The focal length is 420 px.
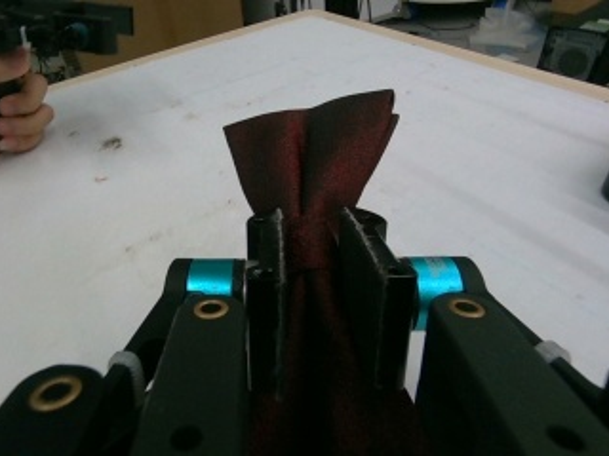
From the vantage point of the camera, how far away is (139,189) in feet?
0.952

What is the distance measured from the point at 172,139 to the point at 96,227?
113 millimetres

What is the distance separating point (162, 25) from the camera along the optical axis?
1.653 metres

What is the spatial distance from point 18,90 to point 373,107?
0.313 meters

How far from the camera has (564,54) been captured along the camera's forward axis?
134.7 centimetres

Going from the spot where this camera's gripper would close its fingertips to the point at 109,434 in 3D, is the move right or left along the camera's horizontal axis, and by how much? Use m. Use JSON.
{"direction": "left", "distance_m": 0.026}

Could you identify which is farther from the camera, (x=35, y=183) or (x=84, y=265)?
(x=35, y=183)

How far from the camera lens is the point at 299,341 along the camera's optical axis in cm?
9.5

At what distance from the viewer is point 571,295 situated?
0.669 ft

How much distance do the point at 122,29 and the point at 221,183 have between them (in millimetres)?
175

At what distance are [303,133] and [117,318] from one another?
0.139 metres

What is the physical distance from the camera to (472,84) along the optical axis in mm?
382

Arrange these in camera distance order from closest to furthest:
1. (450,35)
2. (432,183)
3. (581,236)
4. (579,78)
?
(581,236), (432,183), (579,78), (450,35)

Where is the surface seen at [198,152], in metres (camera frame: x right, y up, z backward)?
(-0.085, 0.060, -0.323)

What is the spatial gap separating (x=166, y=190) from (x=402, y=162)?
0.167 meters

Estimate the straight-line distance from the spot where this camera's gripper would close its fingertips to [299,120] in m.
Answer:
0.050

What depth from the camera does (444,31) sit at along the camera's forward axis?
7.863 feet

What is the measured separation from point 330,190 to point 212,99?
309mm

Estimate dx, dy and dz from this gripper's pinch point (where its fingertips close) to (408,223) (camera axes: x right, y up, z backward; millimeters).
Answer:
(61, 9, -135)

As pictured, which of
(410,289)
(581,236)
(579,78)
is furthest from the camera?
(579,78)

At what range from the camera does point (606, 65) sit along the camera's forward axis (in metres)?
1.331

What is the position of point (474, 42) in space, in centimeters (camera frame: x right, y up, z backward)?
(88.3, 97.2, -223.3)

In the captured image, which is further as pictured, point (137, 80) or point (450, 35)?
point (450, 35)

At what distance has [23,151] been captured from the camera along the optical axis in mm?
336

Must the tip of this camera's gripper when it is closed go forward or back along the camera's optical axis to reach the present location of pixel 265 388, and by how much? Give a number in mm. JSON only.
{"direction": "back", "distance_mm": 29}

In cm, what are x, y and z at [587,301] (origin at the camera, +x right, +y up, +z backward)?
(12.9, -3.4, -20.1)

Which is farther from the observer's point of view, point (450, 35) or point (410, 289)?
point (450, 35)
